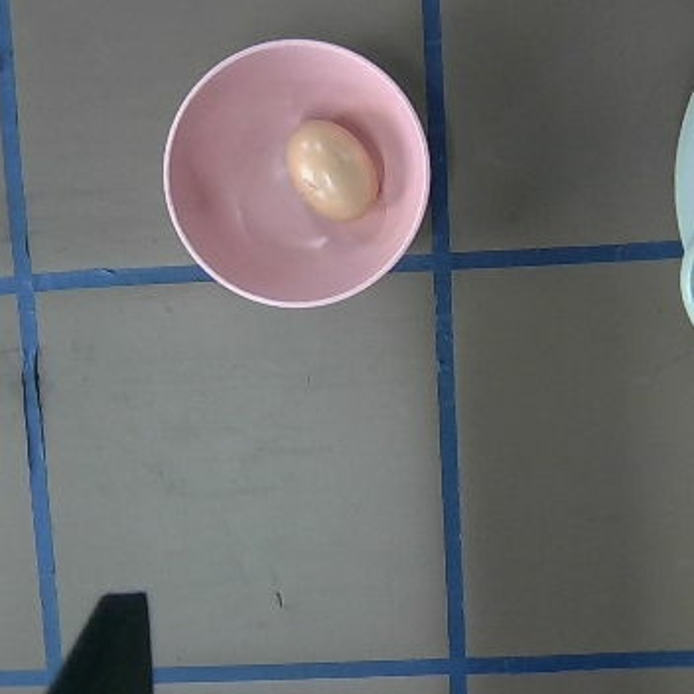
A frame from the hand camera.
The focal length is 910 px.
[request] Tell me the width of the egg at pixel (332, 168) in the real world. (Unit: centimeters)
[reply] Maybe 5.8cm.
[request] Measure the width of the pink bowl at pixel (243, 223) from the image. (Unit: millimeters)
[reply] The pink bowl at pixel (243, 223): about 135mm.
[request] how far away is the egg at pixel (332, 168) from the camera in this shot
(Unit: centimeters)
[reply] It's about 47.6cm away.
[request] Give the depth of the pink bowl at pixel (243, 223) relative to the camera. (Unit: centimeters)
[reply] The pink bowl at pixel (243, 223) sits about 50.6cm away.
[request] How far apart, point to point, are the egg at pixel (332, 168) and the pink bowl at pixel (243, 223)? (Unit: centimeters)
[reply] Looks like 6.4cm.
